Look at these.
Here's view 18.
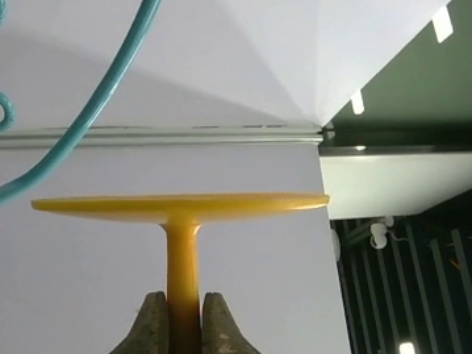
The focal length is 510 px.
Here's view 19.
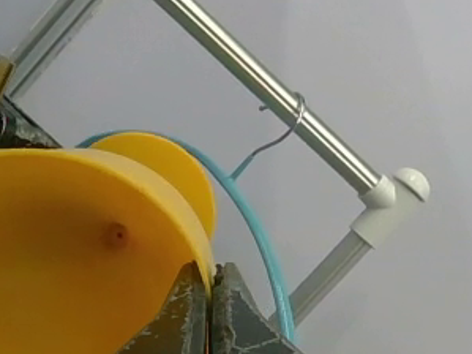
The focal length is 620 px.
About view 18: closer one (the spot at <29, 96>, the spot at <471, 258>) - the spot at <29, 96>
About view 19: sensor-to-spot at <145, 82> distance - 29.9 in
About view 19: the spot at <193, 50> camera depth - 29.5 in
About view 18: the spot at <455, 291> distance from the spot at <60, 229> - 81.2 in
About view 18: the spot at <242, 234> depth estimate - 40.3 in
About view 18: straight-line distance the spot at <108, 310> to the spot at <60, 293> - 3.6 in
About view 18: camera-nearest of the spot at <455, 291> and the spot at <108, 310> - the spot at <108, 310>
